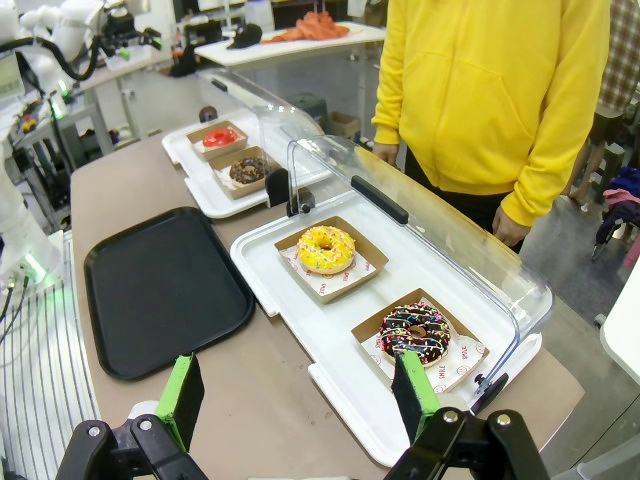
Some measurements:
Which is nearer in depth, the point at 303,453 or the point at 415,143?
point at 303,453
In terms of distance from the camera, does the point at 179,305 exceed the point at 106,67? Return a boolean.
false
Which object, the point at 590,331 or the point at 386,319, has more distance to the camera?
point at 590,331
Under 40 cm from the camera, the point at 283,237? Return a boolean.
false
